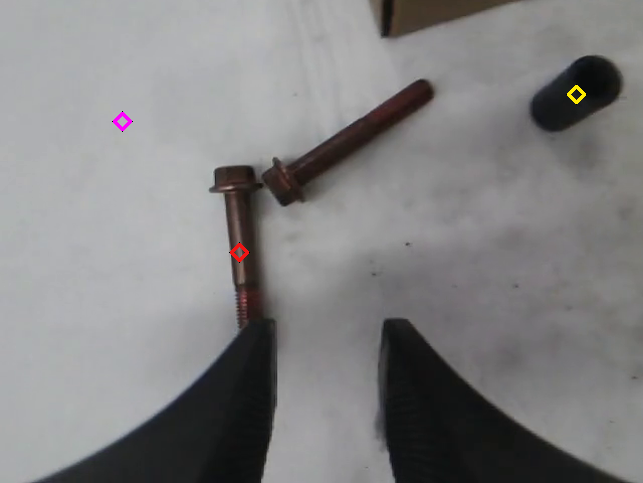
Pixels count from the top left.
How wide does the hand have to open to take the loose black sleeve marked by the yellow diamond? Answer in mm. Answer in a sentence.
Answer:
The loose black sleeve marked by the yellow diamond measures 17 mm across.
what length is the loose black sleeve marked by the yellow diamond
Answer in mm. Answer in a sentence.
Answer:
From one end to the other, the loose black sleeve marked by the yellow diamond is roughly 34 mm.
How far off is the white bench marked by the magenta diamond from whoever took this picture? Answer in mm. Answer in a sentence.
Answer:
The distance from the camera to the white bench marked by the magenta diamond comes out to 204 mm.
